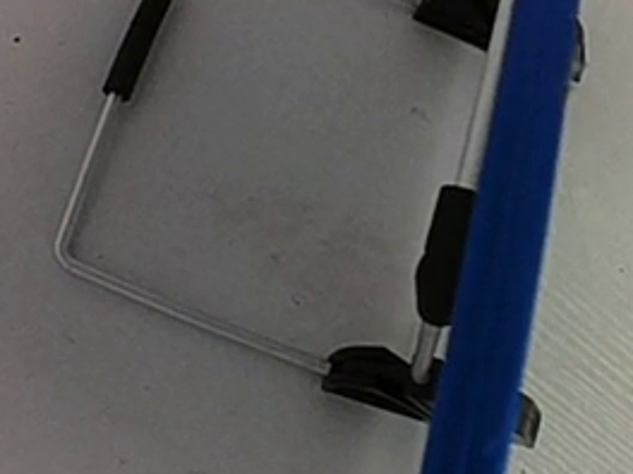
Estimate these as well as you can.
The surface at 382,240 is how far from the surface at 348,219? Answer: about 14 millimetres
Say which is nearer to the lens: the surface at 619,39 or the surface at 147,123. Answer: the surface at 147,123
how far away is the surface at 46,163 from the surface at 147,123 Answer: about 38 millimetres
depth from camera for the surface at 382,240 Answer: about 294 millimetres
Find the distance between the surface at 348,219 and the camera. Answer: about 292 millimetres
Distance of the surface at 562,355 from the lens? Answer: about 300 millimetres
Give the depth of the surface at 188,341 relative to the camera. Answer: about 263 millimetres
